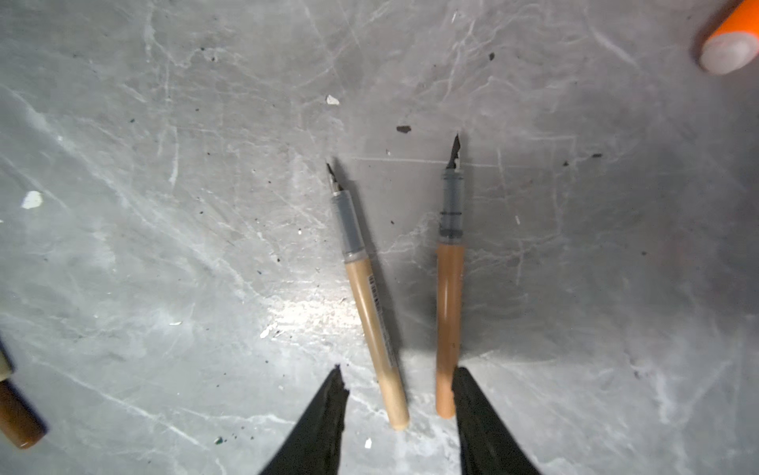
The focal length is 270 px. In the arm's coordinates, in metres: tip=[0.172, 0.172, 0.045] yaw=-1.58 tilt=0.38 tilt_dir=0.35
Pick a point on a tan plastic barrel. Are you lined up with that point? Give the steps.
Tan plastic barrel: at (369, 304)
Going straight down, the gripper lands at: (404, 328)
Gap right in the image ~ -0.017 m
Gap up in the image ~ 0.014 m
Image right, in the arm's axes = (cos(yaw), sin(yaw)) = (cos(-1.58), sin(-1.58)) = (-0.009, -1.000)
Image up, in the arm's axes = (-sin(yaw), cos(yaw)) = (1.000, -0.009)
Move = gap right * image right + gap up * image up = -0.017 * (-0.009, -1.000) + 0.014 * (1.000, -0.009) = (0.014, 0.017) m
Goal = tip + move = (0.172, 0.172) + (0.014, 0.017) = (0.186, 0.189) m
Distance to move = sqrt(0.014**2 + 0.017**2) = 0.022 m
Lined up (within 0.02 m)? 0.022 >= 0.02, so no
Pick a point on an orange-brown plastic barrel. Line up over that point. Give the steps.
Orange-brown plastic barrel: at (448, 296)
Going straight down, the gripper lands at: (404, 328)
Gap right in the image ~ 0.020 m
Gap up in the image ~ 0.020 m
Image right, in the arm's axes = (cos(yaw), sin(yaw)) = (cos(-1.58), sin(-1.58)) = (-0.009, -1.000)
Image up, in the arm's axes = (-sin(yaw), cos(yaw)) = (1.000, -0.009)
Move = gap right * image right + gap up * image up = 0.020 * (-0.009, -1.000) + 0.020 * (1.000, -0.009) = (0.020, -0.020) m
Goal = tip + move = (0.172, 0.172) + (0.020, -0.020) = (0.192, 0.152) m
Distance to move = sqrt(0.020**2 + (-0.020)**2) = 0.028 m
Lined up to begin with (within 0.02 m)? 0.028 >= 0.02, so no
